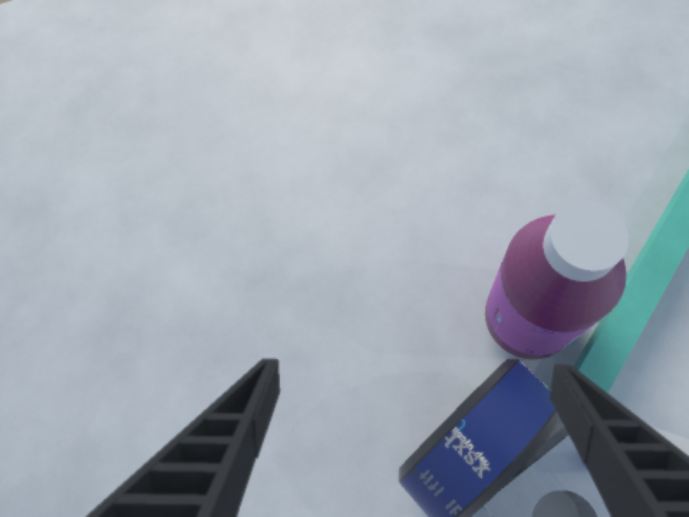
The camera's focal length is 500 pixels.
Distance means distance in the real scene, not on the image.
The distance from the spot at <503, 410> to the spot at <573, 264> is 0.07m.
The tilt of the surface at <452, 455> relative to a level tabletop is 22 deg.
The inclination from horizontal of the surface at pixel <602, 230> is 0 deg.
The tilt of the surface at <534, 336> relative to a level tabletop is 90 deg.
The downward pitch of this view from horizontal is 67 deg.
